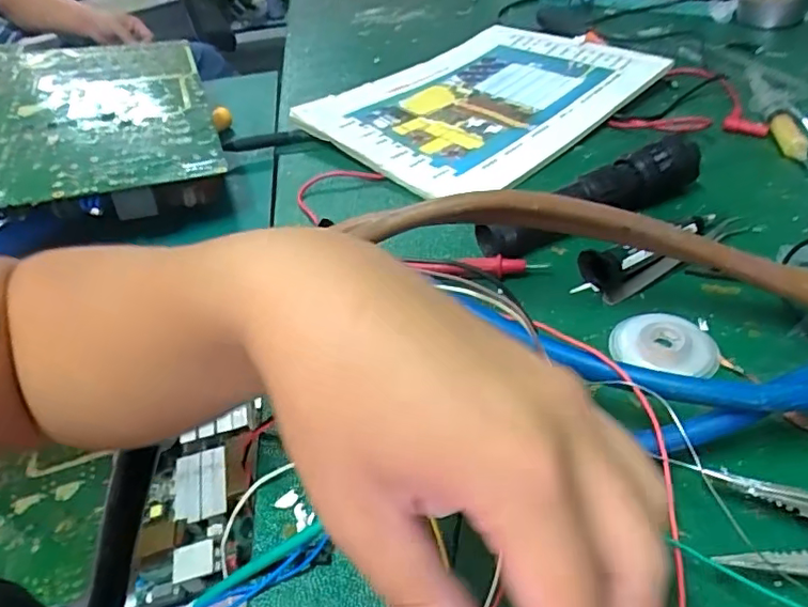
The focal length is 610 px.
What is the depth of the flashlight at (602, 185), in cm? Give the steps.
Edges: (480, 250), (700, 151)
Real span: about 15.8 cm
Span in the image = sqrt((700 - 480)^2 + (250 - 151)^2) = 241 px
Depth = focal length * real span / span in the image = 610 * 15.8 / 241 = 40.0 cm
